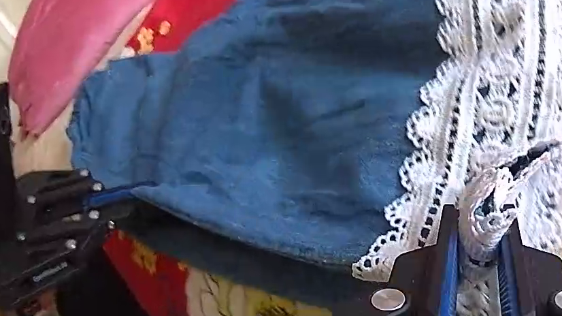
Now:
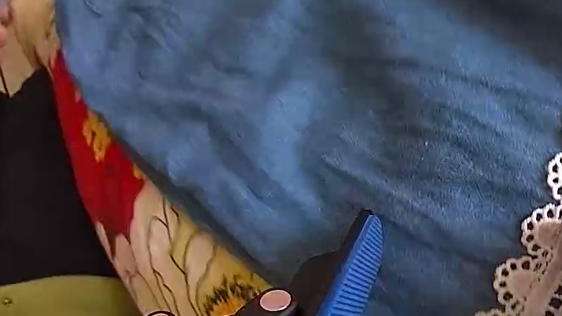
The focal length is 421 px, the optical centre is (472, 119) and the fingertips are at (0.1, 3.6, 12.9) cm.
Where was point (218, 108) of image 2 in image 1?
[217, 199]
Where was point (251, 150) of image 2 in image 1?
[244, 217]
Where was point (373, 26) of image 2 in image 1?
[302, 100]
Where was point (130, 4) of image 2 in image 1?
[138, 154]
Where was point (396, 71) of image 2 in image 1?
[322, 124]
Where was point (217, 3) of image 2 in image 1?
[193, 125]
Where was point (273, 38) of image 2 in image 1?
[242, 135]
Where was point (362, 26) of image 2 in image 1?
[296, 103]
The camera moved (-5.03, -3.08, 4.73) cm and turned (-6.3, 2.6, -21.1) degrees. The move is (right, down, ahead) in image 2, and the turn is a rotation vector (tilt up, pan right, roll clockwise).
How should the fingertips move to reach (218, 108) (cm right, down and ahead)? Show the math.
In image 1: (217, 199)
Lens distortion: too large to triangulate
Depth ≈ 15.6 cm
Right of the camera ≈ -10.9 cm
Down from the camera ≈ -0.5 cm
Offset = (right, down, depth) − fingertips = (-10.9, -0.5, 15.6) − (0.1, 3.6, 12.9) = (-11.0, -4.1, 2.7) cm
Between the fingers? no
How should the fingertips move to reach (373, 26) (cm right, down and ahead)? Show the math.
In image 1: (302, 100)
Lens distortion: too large to triangulate
Depth ≈ 16.5 cm
Right of the camera ≈ -4.0 cm
Down from the camera ≈ -3.8 cm
Offset = (right, down, depth) − fingertips = (-4.0, -3.8, 16.5) − (0.1, 3.6, 12.9) = (-4.1, -7.4, 3.6) cm
Between the fingers? no
